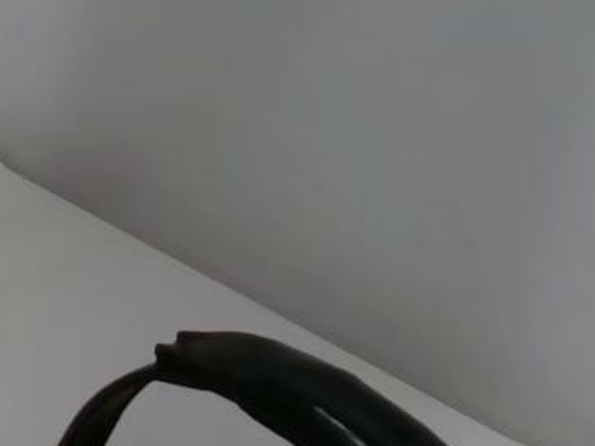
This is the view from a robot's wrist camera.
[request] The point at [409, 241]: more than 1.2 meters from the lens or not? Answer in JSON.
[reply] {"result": false}
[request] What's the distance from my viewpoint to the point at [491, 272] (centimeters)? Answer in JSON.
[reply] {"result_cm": 48.5}
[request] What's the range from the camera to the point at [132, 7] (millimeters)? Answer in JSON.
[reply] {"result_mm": 552}
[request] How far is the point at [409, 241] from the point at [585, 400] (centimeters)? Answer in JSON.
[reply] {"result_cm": 10.6}
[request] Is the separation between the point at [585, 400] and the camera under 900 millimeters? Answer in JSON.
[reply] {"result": true}
